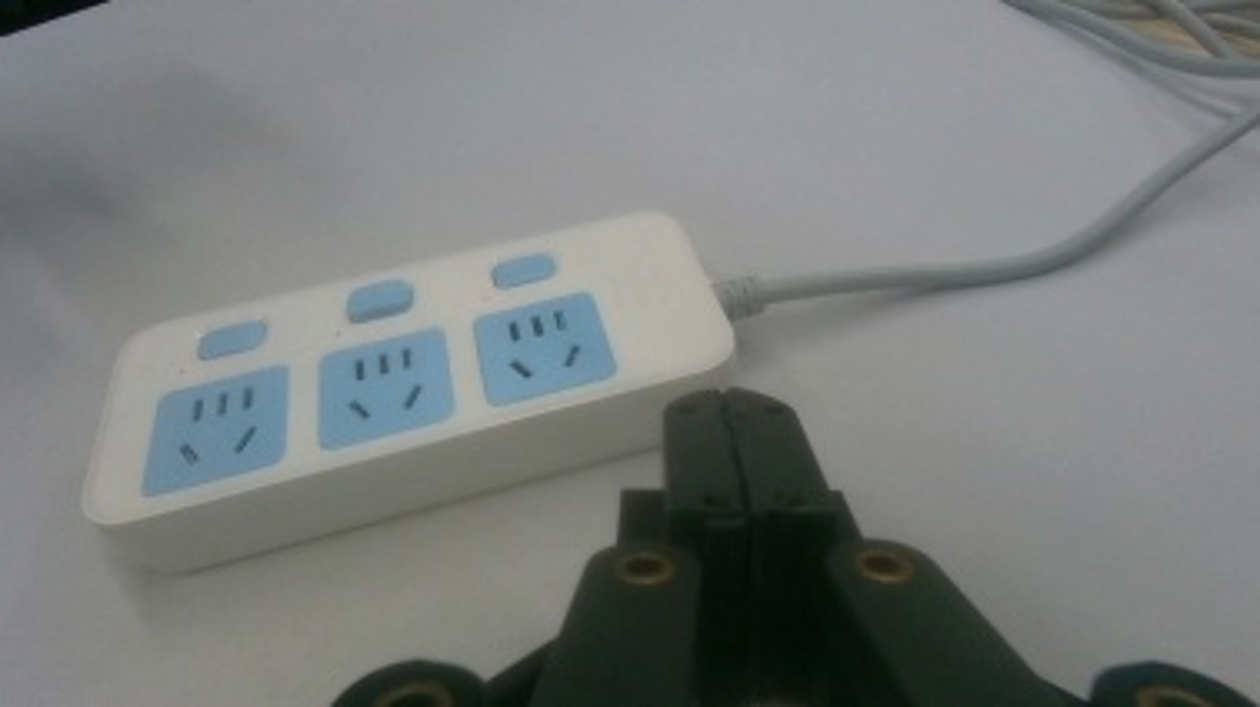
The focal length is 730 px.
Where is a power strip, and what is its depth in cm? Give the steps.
Pixel: (328, 408)
Endpoints: (91, 470), (715, 302)
Size in the image = sqrt((715 - 91)**2 + (470 - 302)**2) = 646 px
Physical size ~ 16.4 cm
Distance from the camera = focal length * physical size / size in the image = 730 * 16.4 / 646 = 18.5 cm
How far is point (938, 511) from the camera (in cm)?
19.0
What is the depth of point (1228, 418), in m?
0.203
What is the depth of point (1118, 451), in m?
0.199
